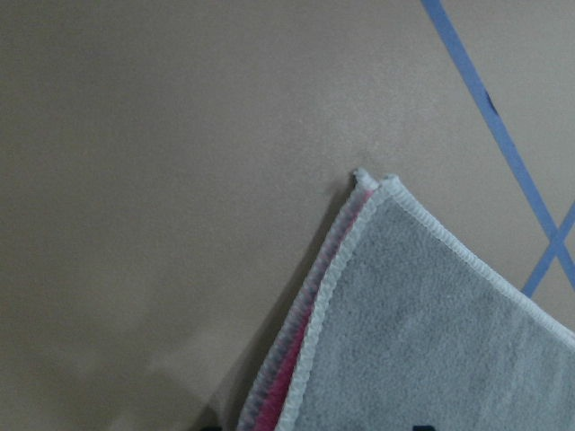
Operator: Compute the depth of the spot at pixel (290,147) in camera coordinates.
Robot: 0.158m
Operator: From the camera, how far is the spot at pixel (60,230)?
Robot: 0.124m
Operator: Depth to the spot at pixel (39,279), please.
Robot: 0.122m
